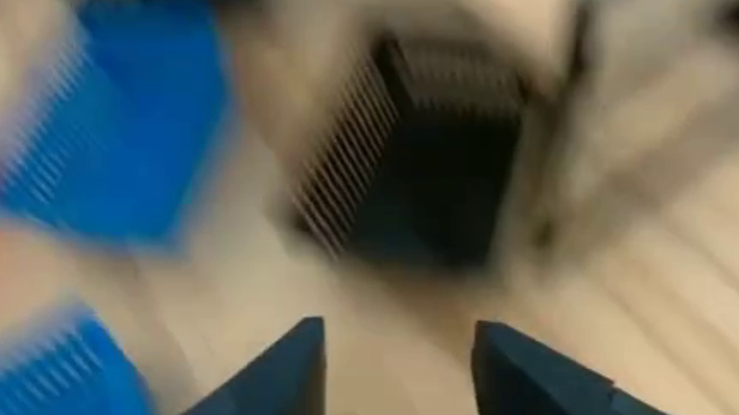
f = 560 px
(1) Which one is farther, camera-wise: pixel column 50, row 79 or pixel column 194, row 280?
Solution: The more distant is pixel column 50, row 79.
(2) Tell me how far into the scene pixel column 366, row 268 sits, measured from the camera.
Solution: Maybe 30.2 centimeters.
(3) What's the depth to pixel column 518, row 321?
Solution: Looks like 28.1 centimeters.
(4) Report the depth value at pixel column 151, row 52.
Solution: About 38.6 centimeters from the camera.
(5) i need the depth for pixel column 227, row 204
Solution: Close to 32.9 centimeters.
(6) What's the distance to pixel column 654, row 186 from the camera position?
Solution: Close to 30.7 centimeters.
